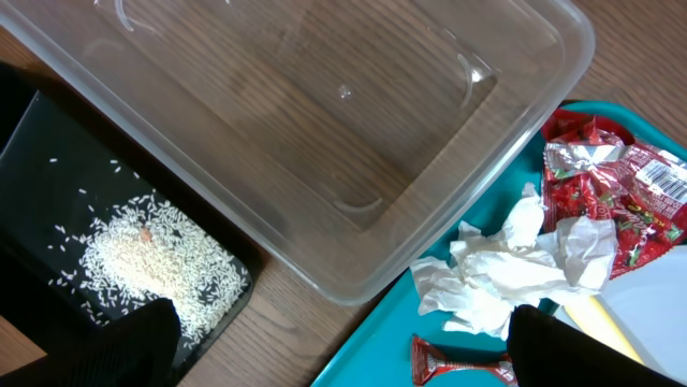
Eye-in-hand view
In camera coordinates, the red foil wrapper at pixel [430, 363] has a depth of 27 cm.
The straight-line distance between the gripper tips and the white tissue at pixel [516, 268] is 17 cm.
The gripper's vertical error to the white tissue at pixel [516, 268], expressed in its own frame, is 7 cm down.
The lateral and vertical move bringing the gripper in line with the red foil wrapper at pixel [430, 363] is 7 cm to the right and 16 cm down.
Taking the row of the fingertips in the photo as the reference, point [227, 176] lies above it.
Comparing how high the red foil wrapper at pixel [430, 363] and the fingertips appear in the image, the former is lower.
